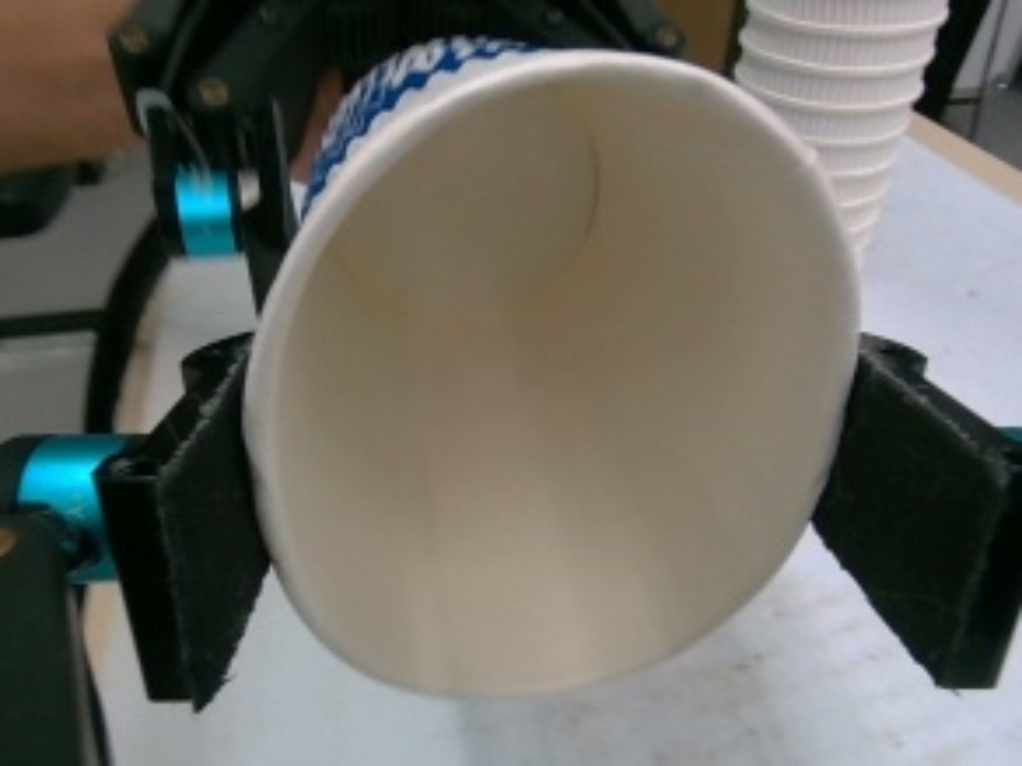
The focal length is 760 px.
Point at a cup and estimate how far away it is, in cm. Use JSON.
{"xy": [551, 358], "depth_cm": 16.4}
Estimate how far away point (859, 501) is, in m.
0.100
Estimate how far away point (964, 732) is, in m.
0.220
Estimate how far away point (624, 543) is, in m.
0.133
